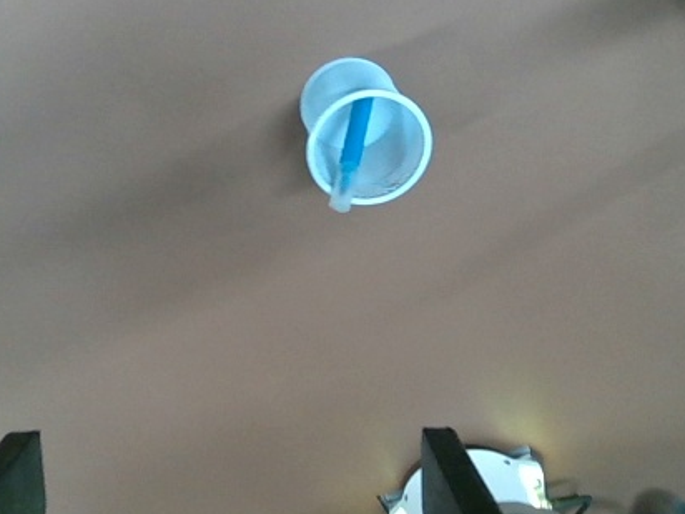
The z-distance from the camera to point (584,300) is 684 millimeters.
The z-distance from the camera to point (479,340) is 695 millimeters.
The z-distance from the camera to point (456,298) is 664 millimeters.
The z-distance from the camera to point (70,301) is 611 millimeters.
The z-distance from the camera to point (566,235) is 639 millimeters.
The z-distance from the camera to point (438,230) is 619 millimeters.
